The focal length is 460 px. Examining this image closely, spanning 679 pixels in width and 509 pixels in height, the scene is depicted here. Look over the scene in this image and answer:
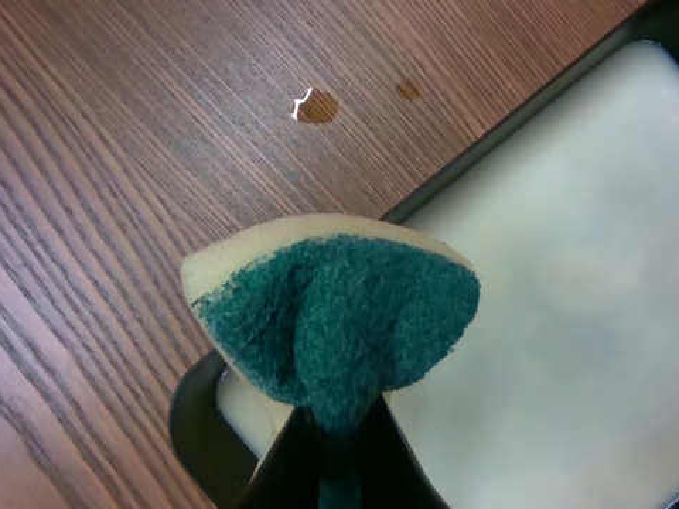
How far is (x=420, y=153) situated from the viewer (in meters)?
0.205

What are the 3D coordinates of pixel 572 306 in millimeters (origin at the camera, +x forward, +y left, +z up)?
(202, -103, -23)

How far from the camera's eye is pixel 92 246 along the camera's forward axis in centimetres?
19.9

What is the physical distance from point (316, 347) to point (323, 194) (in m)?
0.132

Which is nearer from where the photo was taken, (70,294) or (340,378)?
(340,378)

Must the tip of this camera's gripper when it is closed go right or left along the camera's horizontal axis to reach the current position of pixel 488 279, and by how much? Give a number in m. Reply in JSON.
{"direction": "right", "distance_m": 0.065}

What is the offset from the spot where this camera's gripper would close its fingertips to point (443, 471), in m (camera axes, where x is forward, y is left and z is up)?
(0.103, -0.045, -0.060)

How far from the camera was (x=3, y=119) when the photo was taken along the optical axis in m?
0.200

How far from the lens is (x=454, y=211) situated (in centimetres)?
20.1

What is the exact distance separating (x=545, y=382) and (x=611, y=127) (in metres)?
0.118

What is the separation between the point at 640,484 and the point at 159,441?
0.211 metres

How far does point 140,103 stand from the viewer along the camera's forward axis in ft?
0.663

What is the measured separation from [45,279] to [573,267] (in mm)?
231

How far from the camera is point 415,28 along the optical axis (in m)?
0.208

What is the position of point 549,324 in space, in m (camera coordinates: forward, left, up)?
(0.201, -0.093, -0.031)

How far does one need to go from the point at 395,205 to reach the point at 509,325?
0.073m

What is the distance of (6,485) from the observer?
0.194m

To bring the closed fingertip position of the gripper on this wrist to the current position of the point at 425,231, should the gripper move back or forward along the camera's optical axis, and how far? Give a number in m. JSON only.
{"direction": "forward", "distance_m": 0.105}

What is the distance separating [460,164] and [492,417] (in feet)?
0.364

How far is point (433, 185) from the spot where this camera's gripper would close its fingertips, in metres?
0.126

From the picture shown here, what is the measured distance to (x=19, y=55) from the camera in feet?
0.660

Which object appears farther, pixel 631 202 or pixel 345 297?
pixel 631 202

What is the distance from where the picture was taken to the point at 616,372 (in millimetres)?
201

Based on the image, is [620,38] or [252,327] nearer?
[252,327]

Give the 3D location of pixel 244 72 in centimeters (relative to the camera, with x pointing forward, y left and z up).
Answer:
(20.4, 4.2, 8.1)
